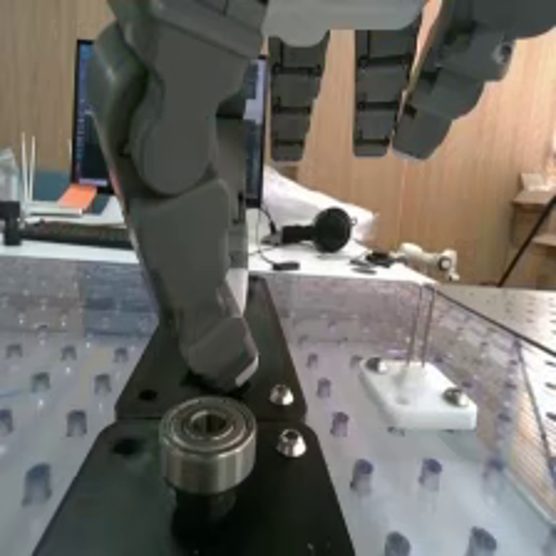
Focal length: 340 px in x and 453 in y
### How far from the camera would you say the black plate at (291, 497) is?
Around 0.088 m.

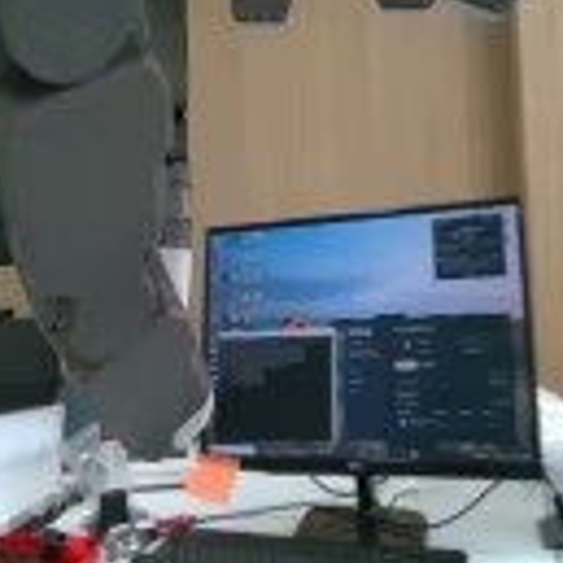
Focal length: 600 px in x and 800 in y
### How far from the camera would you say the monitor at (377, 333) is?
Around 0.994 m.

